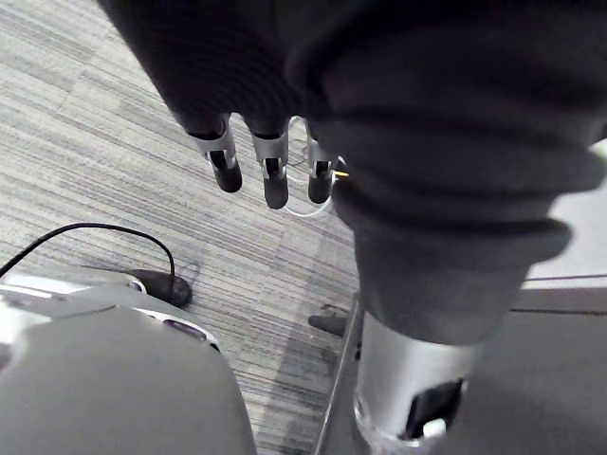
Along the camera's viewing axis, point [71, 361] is 13.8 cm out.
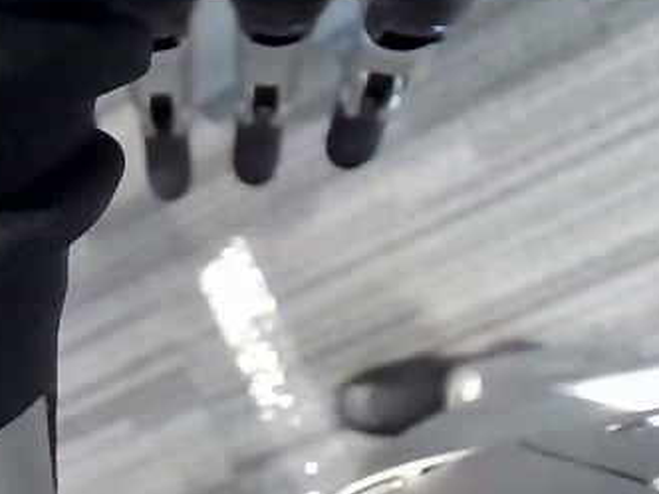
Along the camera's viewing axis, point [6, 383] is 6.5 cm out.
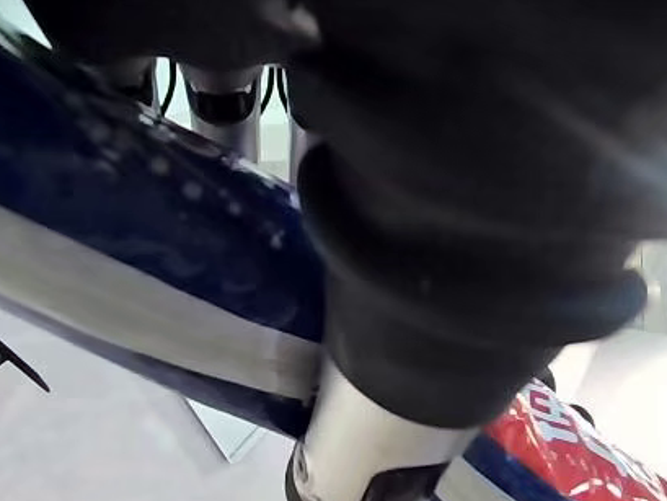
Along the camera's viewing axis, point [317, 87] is 6.2 cm out.
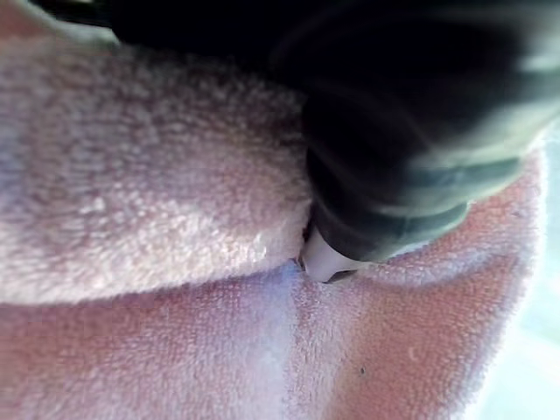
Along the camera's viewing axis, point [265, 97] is 9.4 cm out.
